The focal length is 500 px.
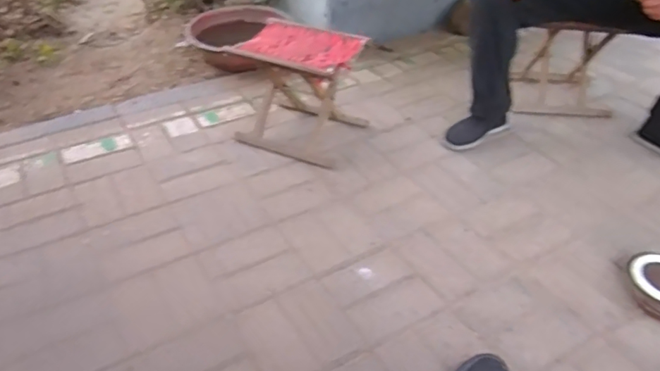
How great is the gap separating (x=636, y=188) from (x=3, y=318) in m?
1.49

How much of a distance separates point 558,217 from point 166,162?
1018 mm

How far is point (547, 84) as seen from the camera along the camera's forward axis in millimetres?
1635

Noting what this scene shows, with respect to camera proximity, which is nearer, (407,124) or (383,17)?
(407,124)

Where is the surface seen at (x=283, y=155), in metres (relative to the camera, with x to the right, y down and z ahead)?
(-0.131, -0.083, 1.398)

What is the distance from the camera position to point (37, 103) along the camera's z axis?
1.66 m

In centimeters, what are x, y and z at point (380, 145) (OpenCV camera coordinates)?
(14.4, -11.6, 144.5)

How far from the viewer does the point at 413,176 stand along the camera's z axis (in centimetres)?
133.6

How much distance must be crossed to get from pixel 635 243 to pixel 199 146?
43.97 inches

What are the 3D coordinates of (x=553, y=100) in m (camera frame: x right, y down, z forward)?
(0.708, -0.271, 1.606)

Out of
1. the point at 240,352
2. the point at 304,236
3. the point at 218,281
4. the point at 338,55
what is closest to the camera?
the point at 240,352

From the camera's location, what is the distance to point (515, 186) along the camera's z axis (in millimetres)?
1296

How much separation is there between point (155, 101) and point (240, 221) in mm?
671

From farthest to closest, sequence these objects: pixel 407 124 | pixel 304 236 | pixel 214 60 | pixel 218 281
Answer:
pixel 214 60, pixel 407 124, pixel 304 236, pixel 218 281

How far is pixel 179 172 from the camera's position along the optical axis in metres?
1.34

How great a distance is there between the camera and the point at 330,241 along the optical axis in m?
1.15

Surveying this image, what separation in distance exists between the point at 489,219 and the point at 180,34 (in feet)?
4.69

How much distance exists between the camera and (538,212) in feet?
4.03

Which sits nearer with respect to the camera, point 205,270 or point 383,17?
point 205,270

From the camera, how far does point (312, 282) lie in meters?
1.06

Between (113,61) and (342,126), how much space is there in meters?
1.00

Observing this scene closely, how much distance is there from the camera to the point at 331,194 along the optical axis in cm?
127.9

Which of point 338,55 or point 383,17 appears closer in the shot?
point 338,55
